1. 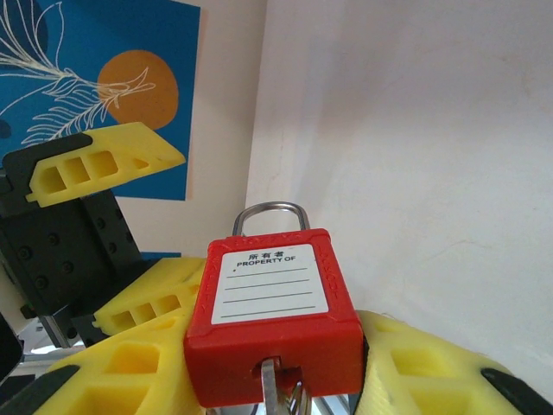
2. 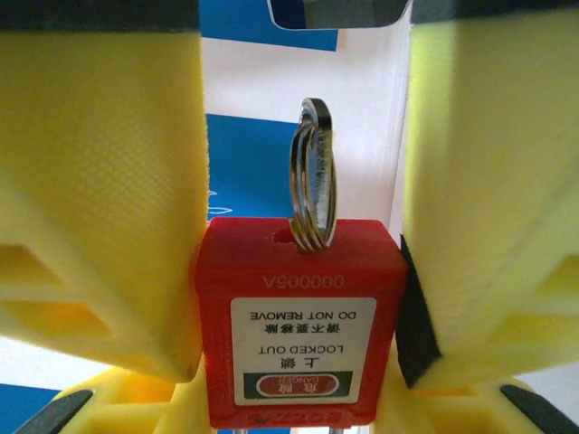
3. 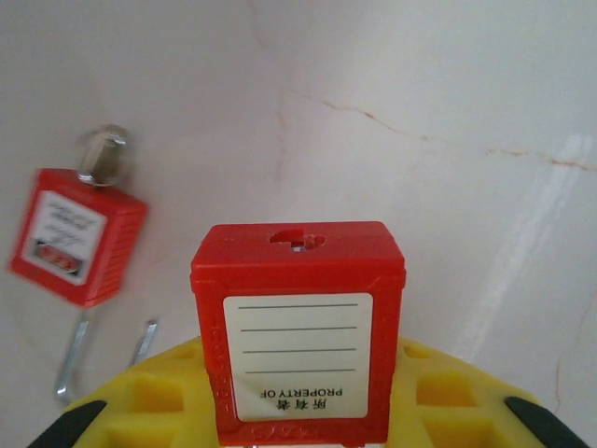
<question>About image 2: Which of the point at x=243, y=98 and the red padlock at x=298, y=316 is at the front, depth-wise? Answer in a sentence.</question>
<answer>That would be the red padlock at x=298, y=316.</answer>
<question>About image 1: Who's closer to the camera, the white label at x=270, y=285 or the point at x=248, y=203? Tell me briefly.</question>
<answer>Should be the white label at x=270, y=285.</answer>
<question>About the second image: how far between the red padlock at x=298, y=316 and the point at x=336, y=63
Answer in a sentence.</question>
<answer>That's roughly 60.2 cm.</answer>
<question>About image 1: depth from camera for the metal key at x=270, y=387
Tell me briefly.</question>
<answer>Maybe 7.1 cm.</answer>
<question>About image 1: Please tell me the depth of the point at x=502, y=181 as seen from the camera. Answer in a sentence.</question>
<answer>The point at x=502, y=181 sits about 18.8 cm away.</answer>
